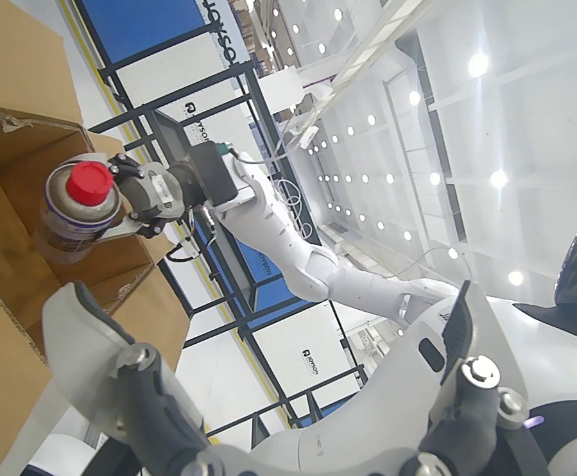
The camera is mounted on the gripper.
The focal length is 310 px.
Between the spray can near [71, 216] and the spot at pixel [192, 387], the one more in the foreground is the spray can near [71, 216].
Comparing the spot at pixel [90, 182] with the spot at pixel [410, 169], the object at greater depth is the spot at pixel [410, 169].
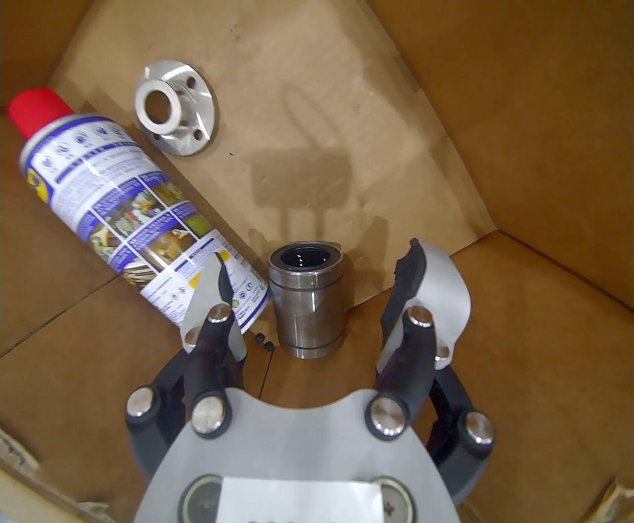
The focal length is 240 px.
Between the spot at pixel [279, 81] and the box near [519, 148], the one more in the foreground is the box near [519, 148].
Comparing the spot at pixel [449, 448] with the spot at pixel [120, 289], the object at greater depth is the spot at pixel [120, 289].
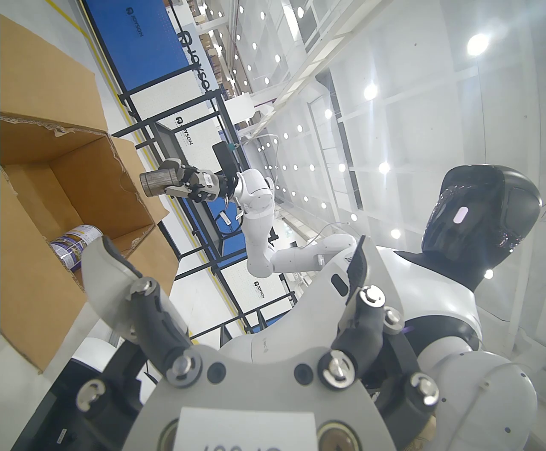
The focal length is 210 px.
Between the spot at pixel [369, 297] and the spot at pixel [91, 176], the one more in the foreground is the spot at pixel [369, 297].
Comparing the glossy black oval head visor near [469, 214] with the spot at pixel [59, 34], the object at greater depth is the spot at pixel [59, 34].
